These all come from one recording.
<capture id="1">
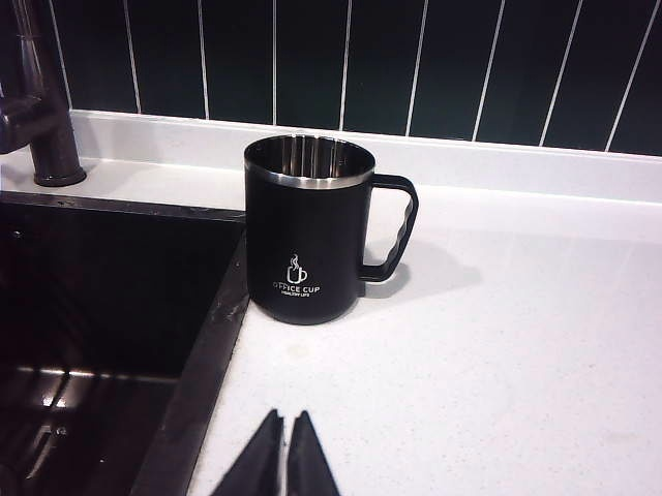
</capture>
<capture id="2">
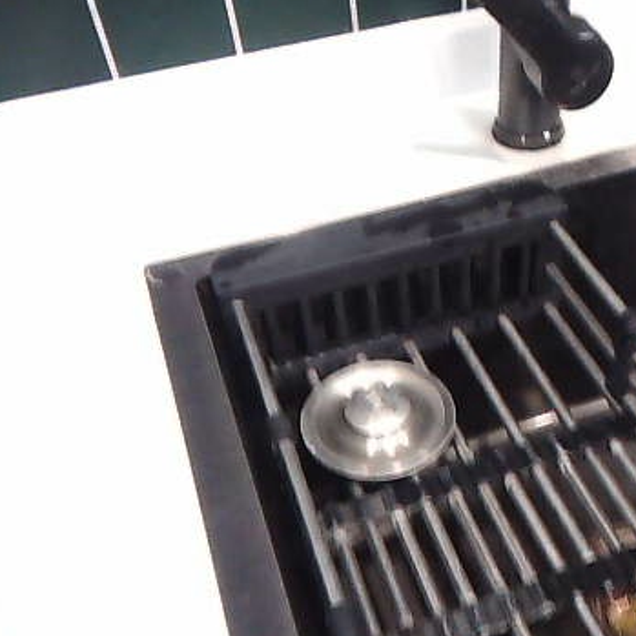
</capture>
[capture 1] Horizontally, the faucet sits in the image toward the left.
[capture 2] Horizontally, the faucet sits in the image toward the right.
